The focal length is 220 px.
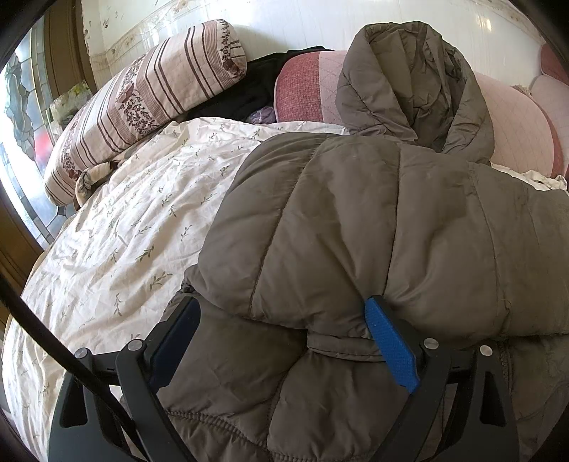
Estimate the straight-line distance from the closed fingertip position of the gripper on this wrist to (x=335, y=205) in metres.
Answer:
0.063

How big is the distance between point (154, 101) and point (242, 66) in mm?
208

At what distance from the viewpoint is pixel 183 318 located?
0.295ft

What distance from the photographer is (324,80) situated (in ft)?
1.075

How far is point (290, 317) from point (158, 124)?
20.78 inches

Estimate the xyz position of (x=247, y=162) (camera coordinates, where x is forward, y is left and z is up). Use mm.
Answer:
(191, 34, 69)

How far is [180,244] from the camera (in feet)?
0.740

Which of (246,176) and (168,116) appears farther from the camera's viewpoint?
(168,116)

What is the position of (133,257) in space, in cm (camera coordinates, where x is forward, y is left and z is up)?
(21.5, 18.0, -2.4)

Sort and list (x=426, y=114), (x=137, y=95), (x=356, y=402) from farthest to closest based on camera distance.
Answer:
(x=137, y=95)
(x=426, y=114)
(x=356, y=402)

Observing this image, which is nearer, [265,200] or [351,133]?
[265,200]

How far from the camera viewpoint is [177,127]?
1.377 ft

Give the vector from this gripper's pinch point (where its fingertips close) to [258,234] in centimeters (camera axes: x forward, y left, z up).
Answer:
(0.1, 1.5, 3.7)

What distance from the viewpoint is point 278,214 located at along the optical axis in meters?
0.136

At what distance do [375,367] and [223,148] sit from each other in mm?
398

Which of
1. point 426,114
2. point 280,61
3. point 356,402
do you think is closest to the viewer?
point 356,402

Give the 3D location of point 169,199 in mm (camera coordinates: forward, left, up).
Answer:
(295, 173, 57)

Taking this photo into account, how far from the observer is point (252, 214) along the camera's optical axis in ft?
0.466

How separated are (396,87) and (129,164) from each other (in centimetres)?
54.9

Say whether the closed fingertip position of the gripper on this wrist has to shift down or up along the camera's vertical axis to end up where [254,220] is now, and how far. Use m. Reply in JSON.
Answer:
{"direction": "up", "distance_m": 0.045}

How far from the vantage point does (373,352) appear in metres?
0.096

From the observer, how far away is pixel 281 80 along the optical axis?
1.253 ft

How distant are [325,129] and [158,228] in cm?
31.4

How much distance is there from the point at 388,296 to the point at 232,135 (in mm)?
397

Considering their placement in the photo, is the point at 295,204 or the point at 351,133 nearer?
the point at 295,204

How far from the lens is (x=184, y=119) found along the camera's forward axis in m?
0.438

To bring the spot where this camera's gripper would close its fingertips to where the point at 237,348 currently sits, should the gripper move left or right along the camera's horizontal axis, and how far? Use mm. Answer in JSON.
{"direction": "left", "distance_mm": 26}
